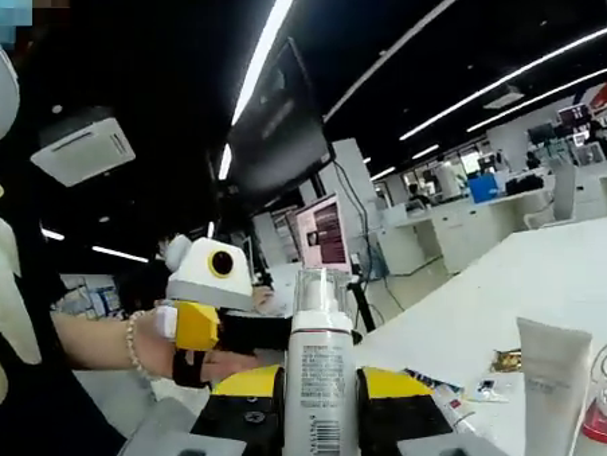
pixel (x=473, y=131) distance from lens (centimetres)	505
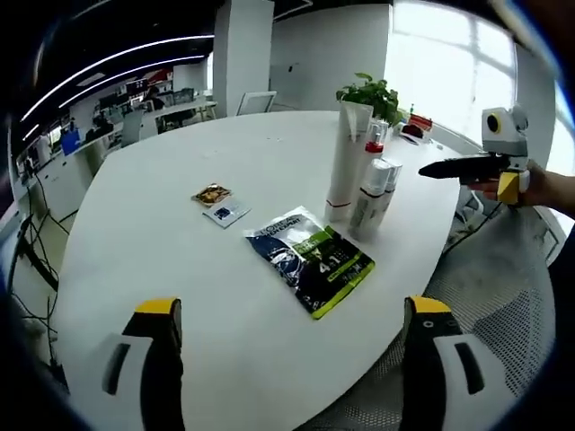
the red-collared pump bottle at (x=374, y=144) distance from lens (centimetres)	25
